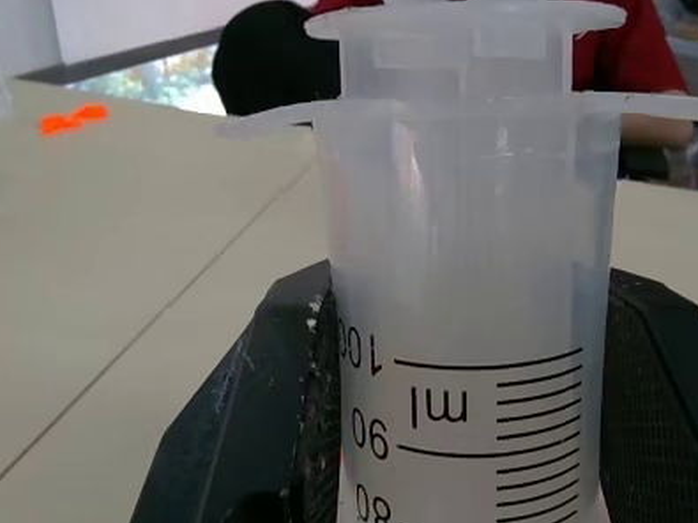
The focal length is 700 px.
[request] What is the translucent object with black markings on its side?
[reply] A large plastic syringe.
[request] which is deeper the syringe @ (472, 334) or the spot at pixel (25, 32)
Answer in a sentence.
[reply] I'd go with the spot at pixel (25, 32).
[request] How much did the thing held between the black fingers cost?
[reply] I can't tell its price from the photo.
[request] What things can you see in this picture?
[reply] I can see a large plastic syringe, black gripper fingers, a pale tabletop, small orange objects, and something red and black in the background.
